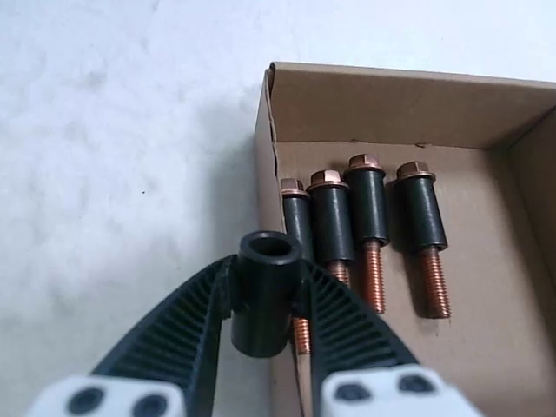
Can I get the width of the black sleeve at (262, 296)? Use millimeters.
approx. 21 mm
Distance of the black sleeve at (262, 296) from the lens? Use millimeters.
approx. 120 mm
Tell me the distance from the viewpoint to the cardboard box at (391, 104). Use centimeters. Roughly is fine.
approx. 19 cm
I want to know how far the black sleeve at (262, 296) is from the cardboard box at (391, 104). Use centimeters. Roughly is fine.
approx. 12 cm
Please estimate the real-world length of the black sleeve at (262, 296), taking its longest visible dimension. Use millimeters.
approx. 42 mm
